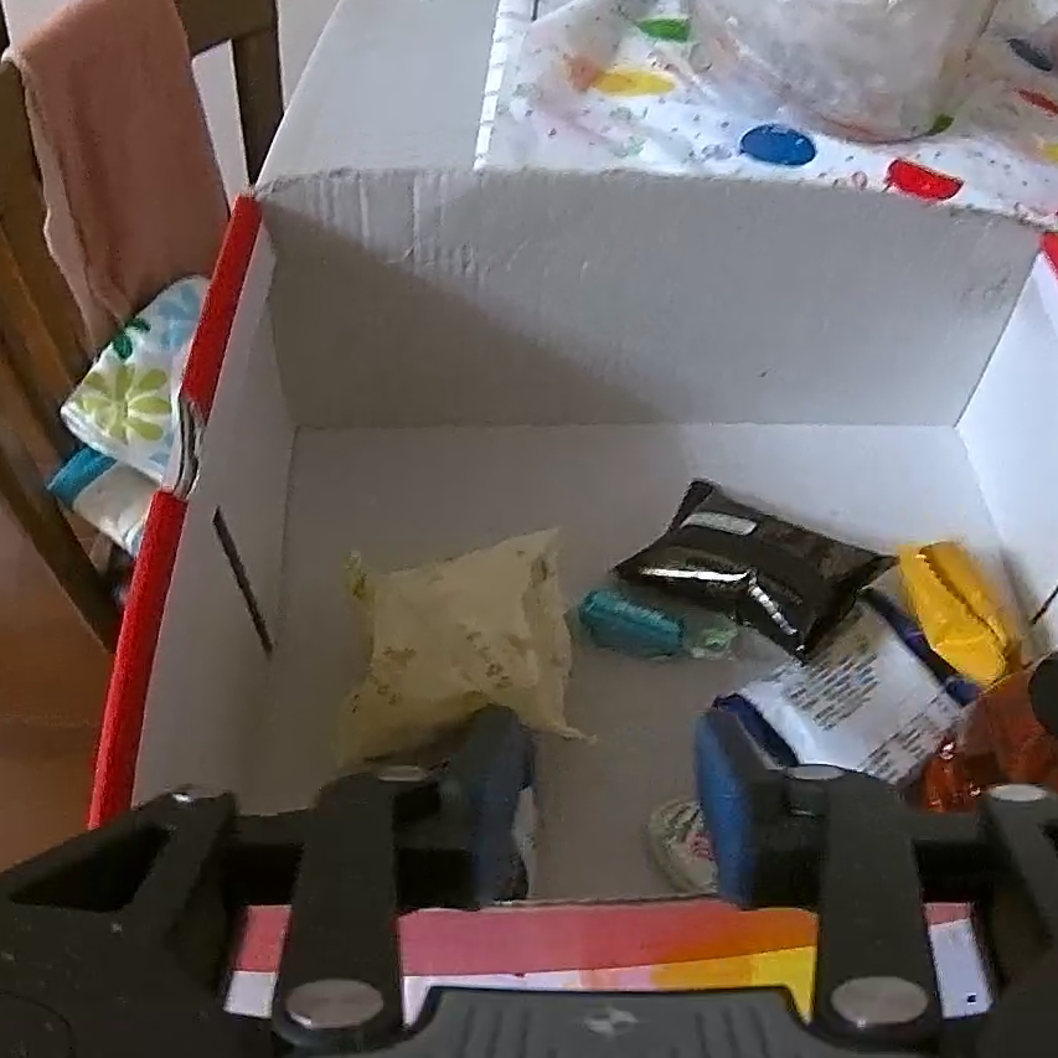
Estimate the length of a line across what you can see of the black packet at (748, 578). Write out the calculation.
True size ≈ 3.7 cm
Edge pixels: (731, 618), (776, 516)
Size in pixels = √((776 - 731)² + (618 - 516)²) = 111 px
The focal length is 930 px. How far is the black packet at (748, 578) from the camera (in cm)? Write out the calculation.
Depth = focal length × true size / size in pixels = 930 × 3.7 / 111 = 31.0 cm
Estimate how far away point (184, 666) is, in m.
0.192
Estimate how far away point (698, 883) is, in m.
0.251
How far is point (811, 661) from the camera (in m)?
0.284
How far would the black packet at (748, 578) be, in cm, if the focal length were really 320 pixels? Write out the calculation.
Depth = focal length × true size / size in pixels = 320 × 3.7 / 111 = 10.7 cm
